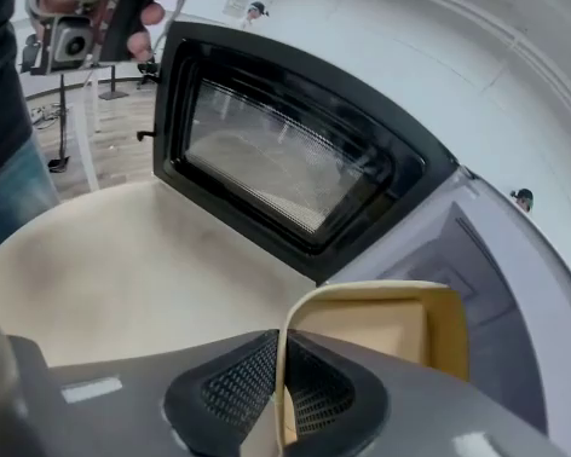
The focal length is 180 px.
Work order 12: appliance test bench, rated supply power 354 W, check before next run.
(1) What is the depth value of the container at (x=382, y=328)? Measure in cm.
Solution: 12.6 cm
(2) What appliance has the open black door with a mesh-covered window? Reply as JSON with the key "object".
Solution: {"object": "microwave"}
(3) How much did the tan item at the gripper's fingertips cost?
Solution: I can't tell its price from the photo.
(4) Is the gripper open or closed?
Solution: Closed on a thin edge
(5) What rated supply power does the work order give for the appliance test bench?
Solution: The work order gives a rated supply power of 354 W.
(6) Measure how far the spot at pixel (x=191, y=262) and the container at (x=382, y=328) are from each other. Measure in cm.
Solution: 24.0 cm
